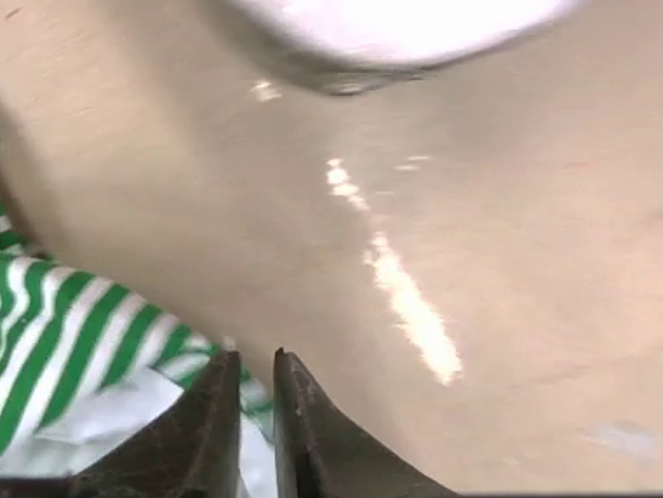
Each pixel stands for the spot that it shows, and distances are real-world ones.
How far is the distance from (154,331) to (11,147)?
81 millimetres

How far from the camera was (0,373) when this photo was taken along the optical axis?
194 millimetres

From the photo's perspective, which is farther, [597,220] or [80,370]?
[597,220]

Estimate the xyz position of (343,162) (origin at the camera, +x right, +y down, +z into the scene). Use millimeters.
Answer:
(3, -27, 222)

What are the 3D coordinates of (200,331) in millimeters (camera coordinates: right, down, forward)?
(-45, 28, 230)

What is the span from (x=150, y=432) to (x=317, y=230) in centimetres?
13.8

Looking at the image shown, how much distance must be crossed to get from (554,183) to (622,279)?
3.8 centimetres

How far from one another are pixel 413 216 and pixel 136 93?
9.7 centimetres

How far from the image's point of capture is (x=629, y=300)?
23.0 cm

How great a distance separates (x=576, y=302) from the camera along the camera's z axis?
9.03 inches

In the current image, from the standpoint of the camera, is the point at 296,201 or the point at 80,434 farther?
the point at 296,201

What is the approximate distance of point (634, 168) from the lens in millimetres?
223

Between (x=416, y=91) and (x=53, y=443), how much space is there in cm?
15.5

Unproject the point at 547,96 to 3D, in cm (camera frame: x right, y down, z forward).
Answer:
(6.6, -4.7, 22.0)

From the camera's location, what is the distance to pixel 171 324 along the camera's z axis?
195mm

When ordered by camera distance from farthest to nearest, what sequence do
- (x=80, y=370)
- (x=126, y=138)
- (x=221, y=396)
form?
(x=126, y=138) > (x=80, y=370) > (x=221, y=396)

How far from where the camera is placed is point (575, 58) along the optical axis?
0.716 ft

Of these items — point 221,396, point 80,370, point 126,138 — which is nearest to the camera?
point 221,396

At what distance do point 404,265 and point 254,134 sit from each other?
0.211 ft

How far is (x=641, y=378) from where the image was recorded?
23.5 centimetres

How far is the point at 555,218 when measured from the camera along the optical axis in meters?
0.226

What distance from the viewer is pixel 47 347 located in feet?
0.628

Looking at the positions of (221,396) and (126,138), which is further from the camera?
(126,138)
